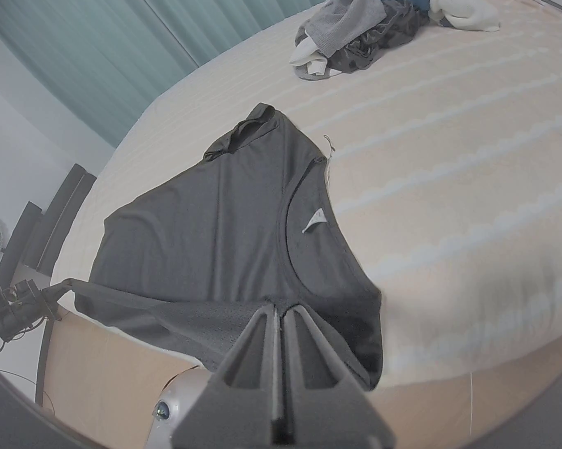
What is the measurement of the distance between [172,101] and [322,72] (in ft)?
3.010

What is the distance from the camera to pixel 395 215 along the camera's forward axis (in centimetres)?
19.3

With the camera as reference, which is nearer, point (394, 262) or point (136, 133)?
point (394, 262)

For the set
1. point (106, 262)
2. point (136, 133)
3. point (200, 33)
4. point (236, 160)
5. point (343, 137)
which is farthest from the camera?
point (200, 33)

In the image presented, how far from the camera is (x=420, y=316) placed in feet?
0.486

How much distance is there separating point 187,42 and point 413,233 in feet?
6.120

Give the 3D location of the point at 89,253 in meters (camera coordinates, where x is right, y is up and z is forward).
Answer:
(-0.586, -0.107, 0.517)

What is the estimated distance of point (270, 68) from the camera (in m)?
0.506

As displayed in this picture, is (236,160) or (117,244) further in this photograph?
(117,244)

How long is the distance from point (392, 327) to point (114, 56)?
2.339 meters

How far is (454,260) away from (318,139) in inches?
8.84

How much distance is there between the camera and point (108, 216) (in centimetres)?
56.3

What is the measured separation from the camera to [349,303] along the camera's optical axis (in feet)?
0.540

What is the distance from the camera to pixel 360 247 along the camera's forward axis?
0.197 metres

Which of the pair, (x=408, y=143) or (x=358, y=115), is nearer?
(x=408, y=143)

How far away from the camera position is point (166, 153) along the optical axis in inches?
21.47

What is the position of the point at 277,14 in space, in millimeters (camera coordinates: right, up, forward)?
(-17, 1403, 1019)

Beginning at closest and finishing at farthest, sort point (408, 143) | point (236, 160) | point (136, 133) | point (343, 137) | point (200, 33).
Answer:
point (408, 143) → point (343, 137) → point (236, 160) → point (136, 133) → point (200, 33)

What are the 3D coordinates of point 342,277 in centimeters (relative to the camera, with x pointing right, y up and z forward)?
(5.5, -4.9, 18.8)

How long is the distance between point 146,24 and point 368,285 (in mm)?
2038

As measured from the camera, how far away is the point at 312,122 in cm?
31.0

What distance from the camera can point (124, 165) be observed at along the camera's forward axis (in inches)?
29.03

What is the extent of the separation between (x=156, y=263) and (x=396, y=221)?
35.5cm
